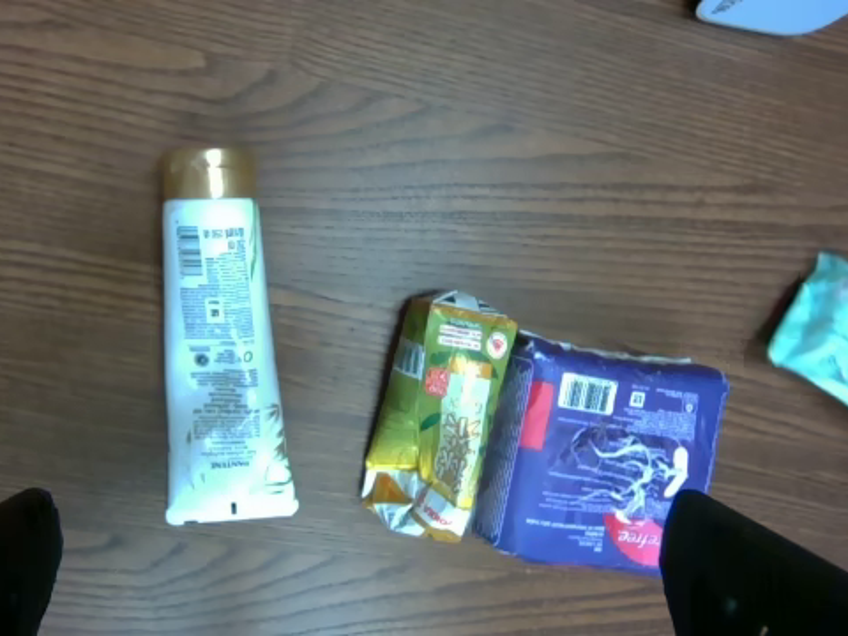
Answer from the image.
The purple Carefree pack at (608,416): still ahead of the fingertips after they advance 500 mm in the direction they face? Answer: No
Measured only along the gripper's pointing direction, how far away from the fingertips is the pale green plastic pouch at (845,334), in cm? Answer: Around 26.0 cm to go.
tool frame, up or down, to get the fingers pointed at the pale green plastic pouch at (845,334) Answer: In the gripper frame, the vertical direction toward the pale green plastic pouch at (845,334) is down.
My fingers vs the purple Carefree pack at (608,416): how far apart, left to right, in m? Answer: Roughly 0.144 m right for the purple Carefree pack at (608,416).
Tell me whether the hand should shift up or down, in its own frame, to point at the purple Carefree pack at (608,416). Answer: For pointing at the purple Carefree pack at (608,416), the required vertical shift in the end effector's frame is down.
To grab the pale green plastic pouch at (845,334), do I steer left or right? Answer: I'd say right.
